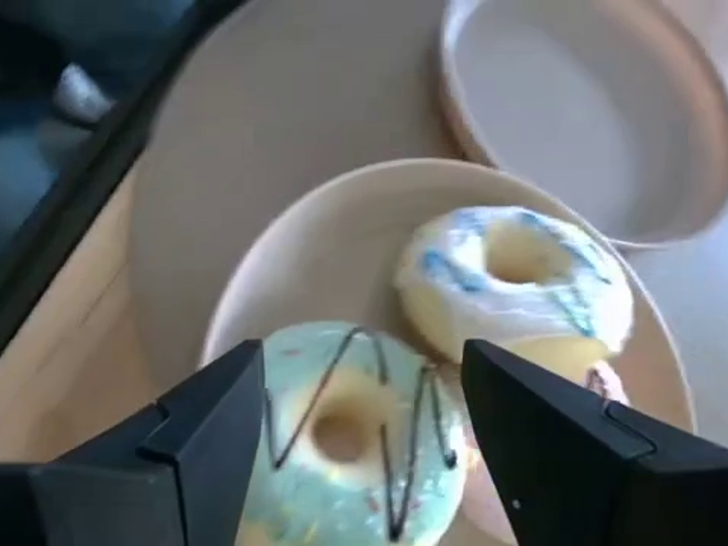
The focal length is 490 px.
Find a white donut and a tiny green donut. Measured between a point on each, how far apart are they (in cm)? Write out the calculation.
White donut: at (493, 281), depth ≈ 16.7 cm
Tiny green donut: at (355, 387), depth ≈ 14.4 cm
Difference in the image plane ≈ 5.7 cm
Depth difference = 16.7 - 14.4 = 2.3 cm
Total distance = sqrt(difference in the image plane^2 + depth difference^2) = sqrt(5.7^2 + 2.3^2) = 6.1 cm
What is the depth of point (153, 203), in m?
0.207
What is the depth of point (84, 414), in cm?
17.9
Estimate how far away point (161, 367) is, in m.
0.189
